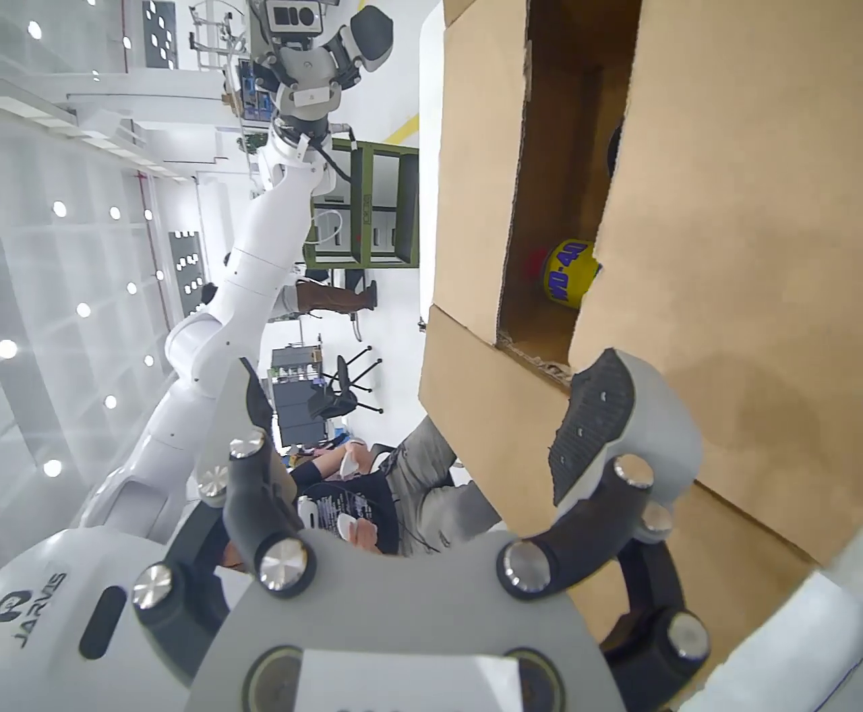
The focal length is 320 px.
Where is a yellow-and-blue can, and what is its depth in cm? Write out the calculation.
Location: (570, 274)
Opposite edges: (554, 301), (584, 241)
Span in the image = sqrt((584 - 554)^2 + (301 - 241)^2) = 67 px
Physical span: about 6.0 cm
Distance = focal length * physical span / span in the image = 320 * 6.0 / 67 = 28.7 cm
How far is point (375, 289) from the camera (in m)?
3.213
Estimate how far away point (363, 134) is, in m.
2.886
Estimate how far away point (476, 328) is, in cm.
26.9
